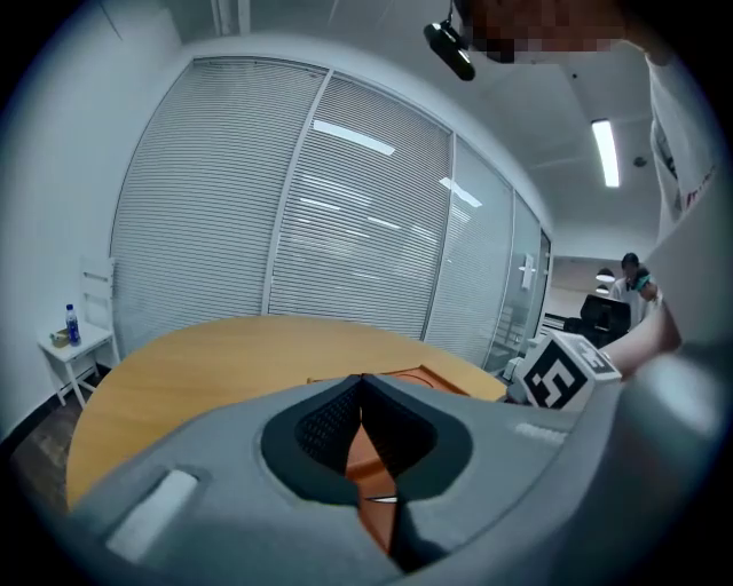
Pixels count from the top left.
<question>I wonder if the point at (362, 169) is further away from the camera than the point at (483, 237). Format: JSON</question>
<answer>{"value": false}</answer>
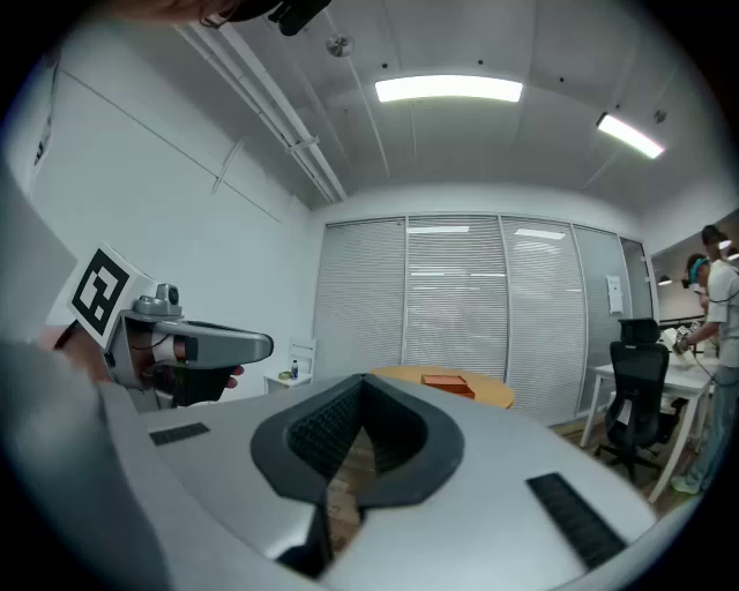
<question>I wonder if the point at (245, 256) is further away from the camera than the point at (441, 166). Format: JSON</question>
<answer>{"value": false}</answer>
